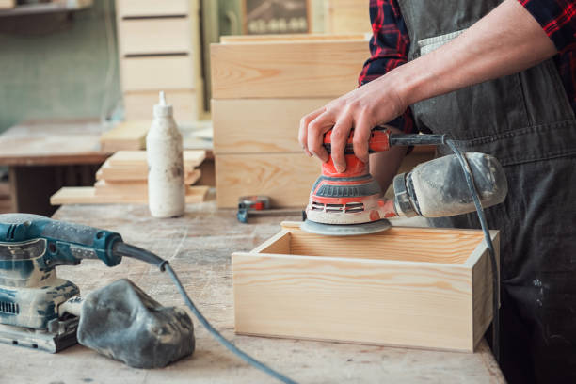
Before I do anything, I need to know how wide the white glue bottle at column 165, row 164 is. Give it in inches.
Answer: It's about 2.6 in across.
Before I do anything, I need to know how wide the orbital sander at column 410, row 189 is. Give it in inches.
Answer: It's about 4.8 in across.
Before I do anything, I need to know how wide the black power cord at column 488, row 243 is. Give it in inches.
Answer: It's about 0.3 in across.
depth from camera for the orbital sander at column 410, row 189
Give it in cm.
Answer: Estimated at 143.1 cm.
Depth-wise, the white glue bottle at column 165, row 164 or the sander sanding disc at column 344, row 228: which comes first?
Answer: Going with the sander sanding disc.
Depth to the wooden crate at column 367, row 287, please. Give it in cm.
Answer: That's 133.7 cm.
